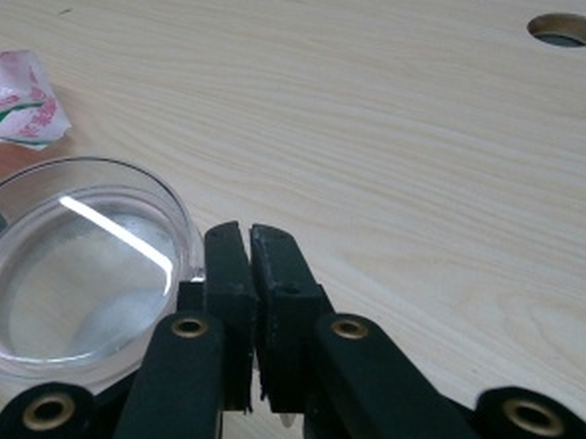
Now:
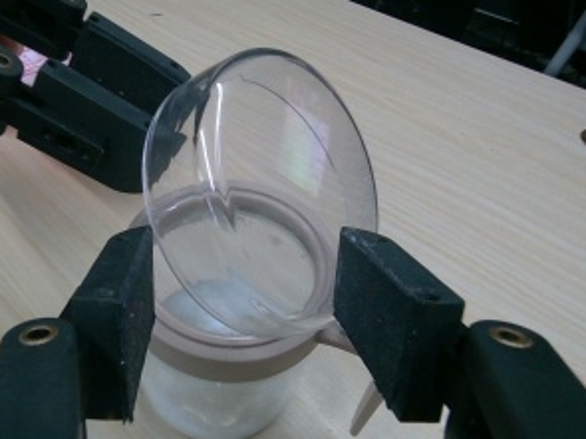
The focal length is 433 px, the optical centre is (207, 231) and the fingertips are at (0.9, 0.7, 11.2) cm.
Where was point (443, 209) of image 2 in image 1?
[383, 147]
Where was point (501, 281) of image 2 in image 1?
[451, 212]
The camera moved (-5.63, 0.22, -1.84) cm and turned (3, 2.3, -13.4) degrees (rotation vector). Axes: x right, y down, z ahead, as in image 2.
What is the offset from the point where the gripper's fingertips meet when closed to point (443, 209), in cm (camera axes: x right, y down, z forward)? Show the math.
Match in image 1: (383, 147)
Lens distortion: small
With the camera's turn undone = (383, 147) rotated by (-3, -2.3, 13.4) degrees = (374, 211)
Shift in x = 374 - 443 = -69 px
Pixels from centre = 374 - 207 = 167 px
Depth = (focal length · move right - pixels from centre · move ahead) / shift = (433 · (-5.63) - 167 · (-1.84)) / (-69) = (-2437.79 - (-307.28)) / (-69) = -2130.51 / (-69) = 30.9 cm
Right of the camera ≈ 17.0 cm
Down from the camera ≈ -1.6 cm
From the fingertips = (right, down, depth) - fingertips = (17.0, -1.6, 30.9) - (0.9, 0.7, 11.2) = (16.1, -2.3, 19.7) cm
Between the fingers? no
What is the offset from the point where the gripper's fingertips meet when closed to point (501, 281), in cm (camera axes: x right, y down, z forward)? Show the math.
Match in image 1: (451, 212)
Lens distortion: small
With the camera's turn undone = (451, 212) rotated by (-3, -2.3, 13.4) degrees = (425, 289)
Shift in x = 425 - 501 = -76 px
Pixels from centre = 425 - 207 = 218 px
Depth = (focal length · move right - pixels from centre · move ahead) / shift = (433 · (-5.63) - 218 · (-1.84)) / (-76) = (-2437.79 - (-401.12)) / (-76) = -2036.67 / (-76) = 26.8 cm
Right of the camera ≈ 18.4 cm
Down from the camera ≈ 3.1 cm
From the fingertips = (right, down, depth) - fingertips = (18.4, 3.1, 26.8) - (0.9, 0.7, 11.2) = (17.5, 2.4, 15.6) cm
Between the fingers? no
